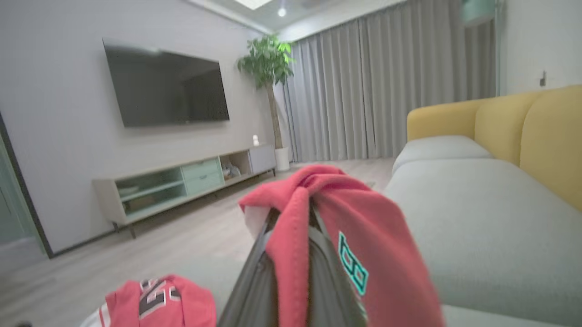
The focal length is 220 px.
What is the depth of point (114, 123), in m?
1.881
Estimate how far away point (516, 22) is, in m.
1.829
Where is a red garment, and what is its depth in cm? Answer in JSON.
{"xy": [164, 302], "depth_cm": 33.3}
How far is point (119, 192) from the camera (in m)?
1.757
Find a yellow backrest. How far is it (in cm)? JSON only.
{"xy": [502, 112], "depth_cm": 131.2}
